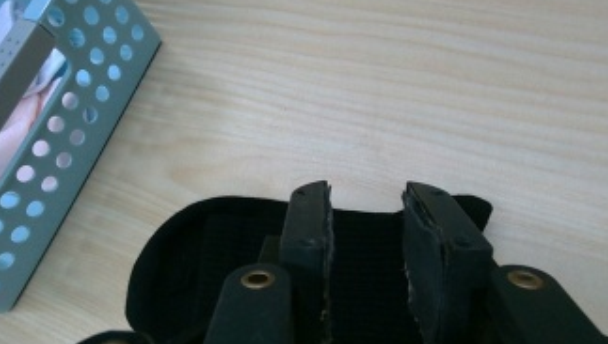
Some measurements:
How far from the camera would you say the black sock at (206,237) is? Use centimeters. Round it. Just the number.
21
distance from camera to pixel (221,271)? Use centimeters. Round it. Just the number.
20
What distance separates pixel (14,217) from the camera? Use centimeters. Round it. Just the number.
22
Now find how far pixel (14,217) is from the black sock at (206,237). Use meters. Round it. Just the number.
0.10
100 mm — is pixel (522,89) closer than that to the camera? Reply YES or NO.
NO
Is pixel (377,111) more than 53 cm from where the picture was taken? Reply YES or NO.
NO
